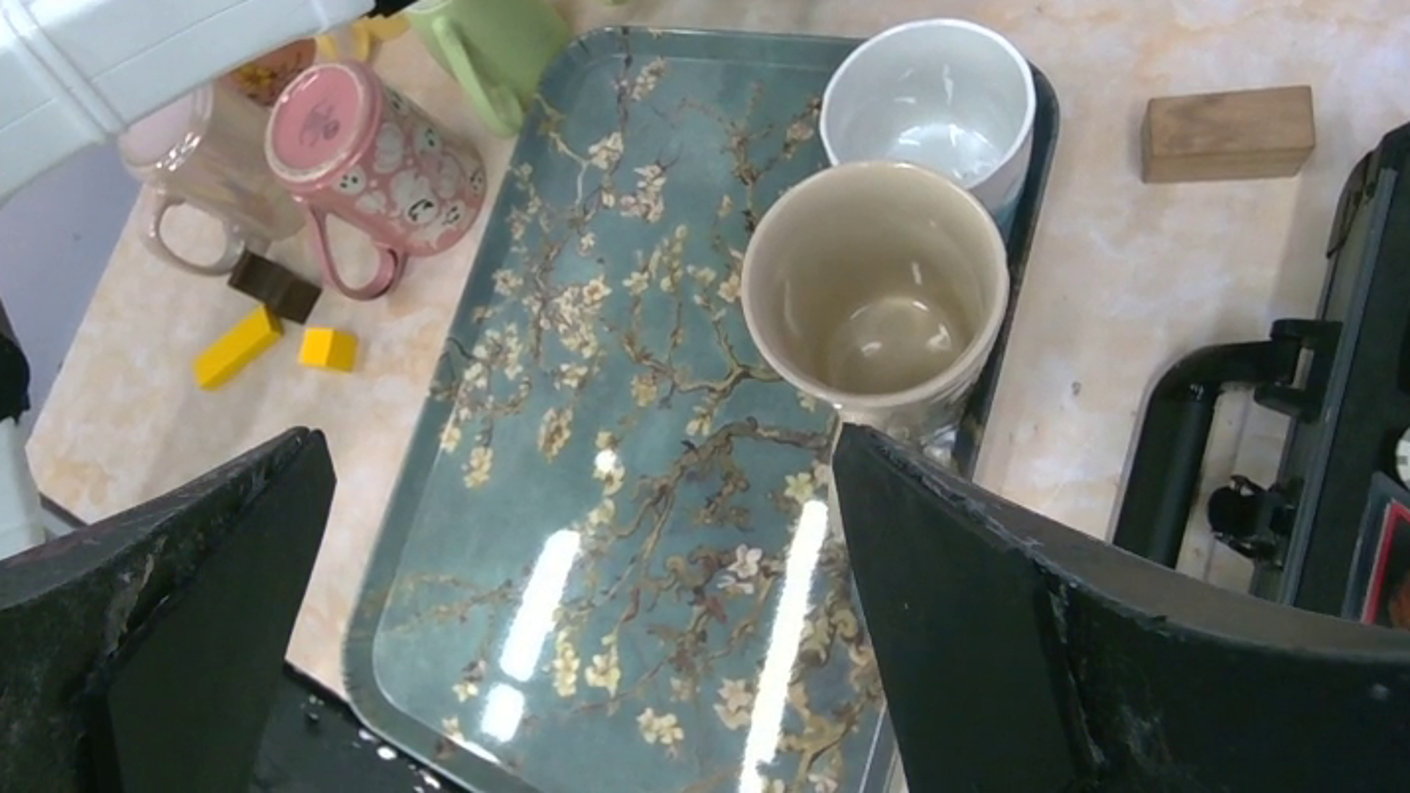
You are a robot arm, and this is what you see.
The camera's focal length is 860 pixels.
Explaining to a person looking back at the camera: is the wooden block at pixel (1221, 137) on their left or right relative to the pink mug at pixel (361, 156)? Left.
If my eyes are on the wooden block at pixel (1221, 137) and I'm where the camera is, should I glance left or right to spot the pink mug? Left.
